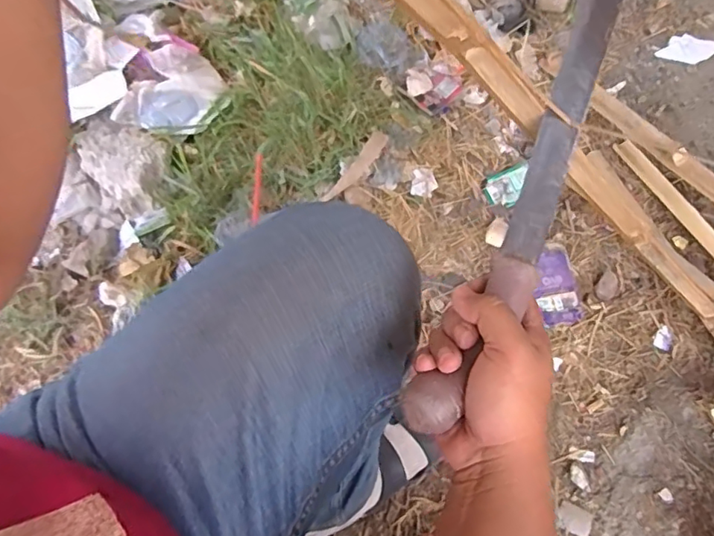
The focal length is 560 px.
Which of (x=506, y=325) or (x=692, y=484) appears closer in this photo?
(x=506, y=325)

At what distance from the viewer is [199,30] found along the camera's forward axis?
41.60 inches

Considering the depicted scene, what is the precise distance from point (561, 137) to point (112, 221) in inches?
30.51

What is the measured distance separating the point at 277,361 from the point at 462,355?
0.429 ft

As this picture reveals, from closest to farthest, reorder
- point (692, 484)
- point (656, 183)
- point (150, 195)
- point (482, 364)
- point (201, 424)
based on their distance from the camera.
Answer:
1. point (482, 364)
2. point (201, 424)
3. point (692, 484)
4. point (656, 183)
5. point (150, 195)

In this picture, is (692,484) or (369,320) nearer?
(369,320)

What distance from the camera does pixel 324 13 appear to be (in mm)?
994

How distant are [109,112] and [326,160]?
38.5 centimetres

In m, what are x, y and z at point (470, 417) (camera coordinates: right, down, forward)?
(0.069, 0.089, 0.328)

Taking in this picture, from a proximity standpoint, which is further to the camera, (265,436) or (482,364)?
(265,436)

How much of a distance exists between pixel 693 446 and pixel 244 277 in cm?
63.7

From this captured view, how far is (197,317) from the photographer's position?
1.357ft

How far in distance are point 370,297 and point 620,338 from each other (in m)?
0.521

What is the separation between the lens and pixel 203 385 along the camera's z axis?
40.2 cm

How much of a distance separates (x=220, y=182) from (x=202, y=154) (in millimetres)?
62

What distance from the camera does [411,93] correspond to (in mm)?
943

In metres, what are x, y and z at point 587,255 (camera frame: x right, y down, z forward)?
(0.357, -0.019, 0.817)

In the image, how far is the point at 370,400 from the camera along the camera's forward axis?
420 mm

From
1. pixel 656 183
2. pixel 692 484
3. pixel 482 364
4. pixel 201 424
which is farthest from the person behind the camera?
pixel 656 183

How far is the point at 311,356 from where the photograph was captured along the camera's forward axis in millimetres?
401

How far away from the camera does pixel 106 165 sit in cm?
93.5

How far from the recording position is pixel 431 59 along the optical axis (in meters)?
0.962

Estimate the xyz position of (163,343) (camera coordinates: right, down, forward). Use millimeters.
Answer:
(-133, 52, 418)
